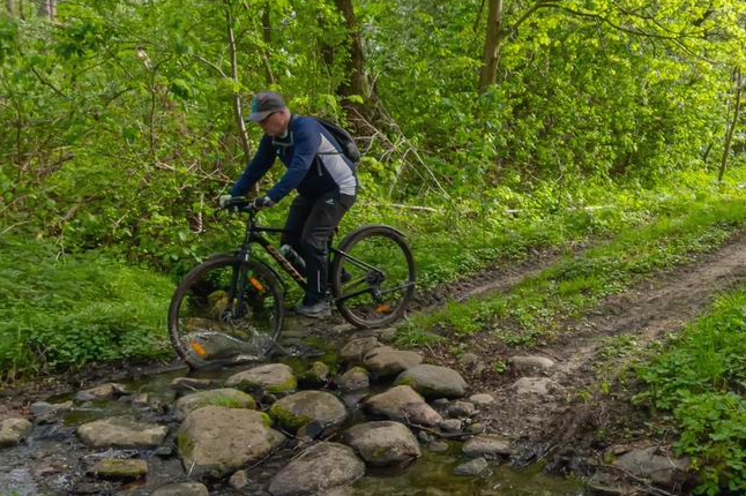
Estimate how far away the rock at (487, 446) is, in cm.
420.7
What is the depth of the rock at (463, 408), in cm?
478.5
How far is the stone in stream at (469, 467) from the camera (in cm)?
397.3
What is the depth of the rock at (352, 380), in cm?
542.2
